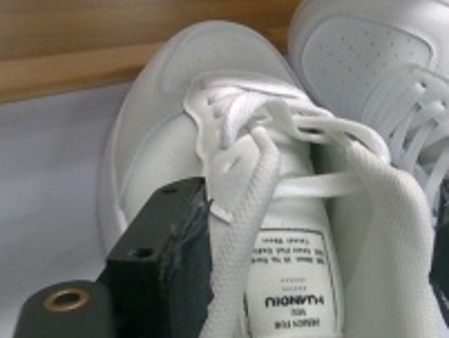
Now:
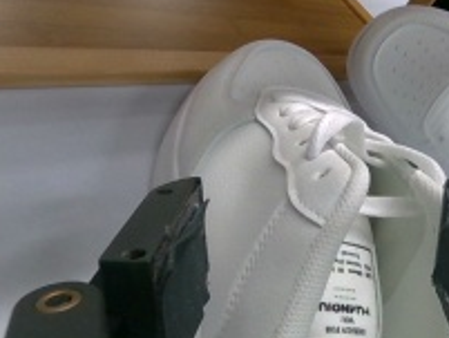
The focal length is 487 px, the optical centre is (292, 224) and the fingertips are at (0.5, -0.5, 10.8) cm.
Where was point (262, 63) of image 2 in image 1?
[196, 48]
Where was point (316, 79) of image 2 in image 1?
[257, 57]
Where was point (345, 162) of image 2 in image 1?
[257, 147]
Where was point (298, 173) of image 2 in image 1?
[212, 166]
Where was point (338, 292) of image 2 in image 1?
[286, 283]
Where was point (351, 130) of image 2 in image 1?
[276, 111]
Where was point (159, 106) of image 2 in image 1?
[103, 109]
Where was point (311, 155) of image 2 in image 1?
[225, 144]
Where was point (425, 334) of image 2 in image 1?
[382, 317]
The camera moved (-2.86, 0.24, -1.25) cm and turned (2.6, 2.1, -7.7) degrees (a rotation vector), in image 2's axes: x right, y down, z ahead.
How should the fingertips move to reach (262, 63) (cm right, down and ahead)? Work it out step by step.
Same point in image 1: (196, 48)
Lens distortion: small
Without the rotation = (196, 48) rotated by (-2.6, -2.1, 7.7) degrees = (202, 59)
Shift in x = 202 − 262 = -60 px
Pixels from centre = 202 − 292 = -90 px
Depth = (focal length × move right − pixels from centre × move ahead) / shift = (487 × (-2.86) − (-90) × (-1.25)) / (-60) = (-1392.82 − 112.5) / (-60) = -1505.32 / (-60) = 25.1 cm
Right of the camera = (x − centre x) × depth / focal length = (262 − 292) × 25.1 / 487 = -1.5 cm
Down from the camera = (y − centre y) × depth / focal length = (63 − 224) × 25.1 / 487 = -8.3 cm
From the fingertips = (right, down, depth) − fingertips = (-1.5, -8.3, 25.1) − (0.5, -0.5, 10.8) = (-2.0, -7.8, 14.3) cm
Between the fingers? no
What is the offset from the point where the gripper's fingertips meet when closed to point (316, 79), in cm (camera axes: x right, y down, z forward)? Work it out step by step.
Same point in image 1: (257, 57)
Lens distortion: small
Without the rotation = (257, 57) rotated by (-2.6, -2.1, 7.7) degrees = (261, 77)
Shift in x = 261 − 316 = -55 px
Pixels from centre = 261 − 292 = -31 px
Depth = (focal length × move right − pixels from centre × move ahead) / shift = (487 × (-2.86) − (-31) × (-1.25)) / (-55) = (-1392.82 − 38.75) / (-55) = -1431.57 / (-55) = 26.0 cm
Right of the camera = (x − centre x) × depth / focal length = (316 − 292) × 26.0 / 487 = 1.3 cm
Down from the camera = (y − centre y) × depth / focal length = (79 − 224) × 26.0 / 487 = -7.7 cm
From the fingertips = (right, down, depth) − fingertips = (1.3, -7.7, 26.0) − (0.5, -0.5, 10.8) = (0.8, -7.2, 15.2) cm
Between the fingers? no
